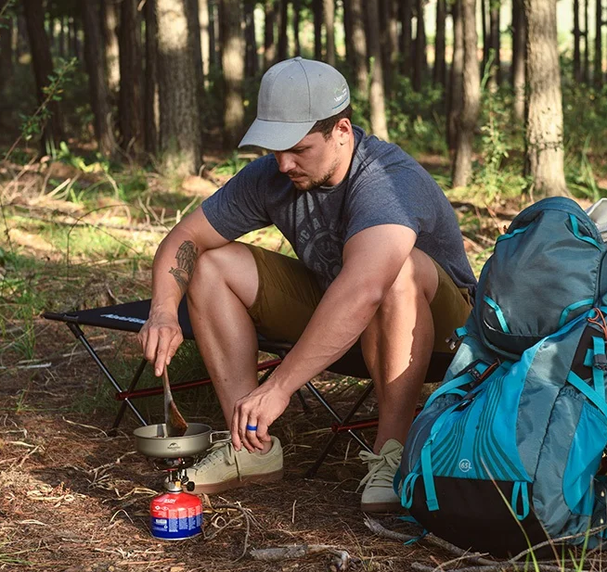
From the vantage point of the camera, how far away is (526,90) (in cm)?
858

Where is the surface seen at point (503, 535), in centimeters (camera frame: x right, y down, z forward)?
(51, 64, 248)

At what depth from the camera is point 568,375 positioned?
2525mm

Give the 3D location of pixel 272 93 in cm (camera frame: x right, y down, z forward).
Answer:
(-10, -59, 298)

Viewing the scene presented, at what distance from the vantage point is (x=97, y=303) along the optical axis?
5518 mm

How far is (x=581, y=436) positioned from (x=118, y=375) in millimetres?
2485

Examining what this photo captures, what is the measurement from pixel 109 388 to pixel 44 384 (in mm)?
433

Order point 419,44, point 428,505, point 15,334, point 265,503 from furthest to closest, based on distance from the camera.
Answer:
point 419,44
point 15,334
point 265,503
point 428,505

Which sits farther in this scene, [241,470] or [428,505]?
[241,470]

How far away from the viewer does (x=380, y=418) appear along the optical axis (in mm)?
3155

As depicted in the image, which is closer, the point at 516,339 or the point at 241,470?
the point at 516,339

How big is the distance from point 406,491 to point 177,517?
2.22 ft

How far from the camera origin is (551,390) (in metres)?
2.50

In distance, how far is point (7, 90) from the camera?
25359 millimetres

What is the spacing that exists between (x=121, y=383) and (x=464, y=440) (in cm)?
215

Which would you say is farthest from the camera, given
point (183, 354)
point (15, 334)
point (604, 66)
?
point (604, 66)

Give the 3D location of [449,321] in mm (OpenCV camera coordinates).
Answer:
(504, 122, 3330)

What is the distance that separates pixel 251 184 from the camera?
11.1 feet

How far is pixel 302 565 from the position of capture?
2603mm

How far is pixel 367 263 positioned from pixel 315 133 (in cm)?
47

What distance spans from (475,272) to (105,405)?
2656 millimetres

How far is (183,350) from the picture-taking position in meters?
4.17

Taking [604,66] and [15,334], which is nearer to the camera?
[15,334]
